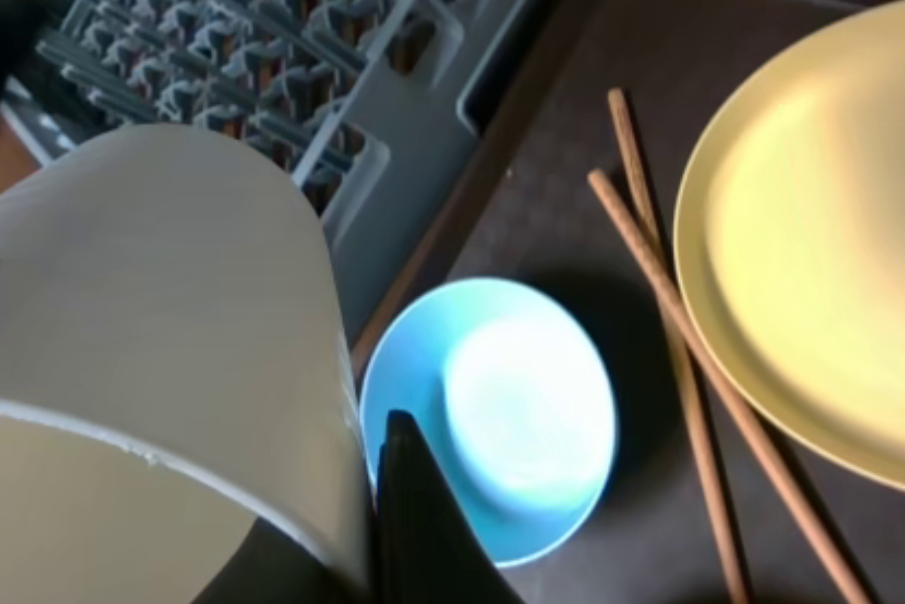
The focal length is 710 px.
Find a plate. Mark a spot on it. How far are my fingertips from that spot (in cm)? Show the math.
Where the fingertips would meet: pixel (352, 474), depth: about 9.5 cm
Plate: pixel (866, 214), depth: about 27.8 cm
Ahead = object depth - fingertip depth = 27.8 - 9.5 = 18.3 cm
Right of the fingertips: about 20.4 cm
Down from the fingertips: about -3.5 cm
Total distance = sqrt(ahead^2 + right^2 + down^2) = sqrt(18.3^2 + 20.4^2 + (-3.5)^2) = 27.6 cm
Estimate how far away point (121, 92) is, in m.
0.566
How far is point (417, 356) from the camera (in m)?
0.353
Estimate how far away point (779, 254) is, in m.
0.292
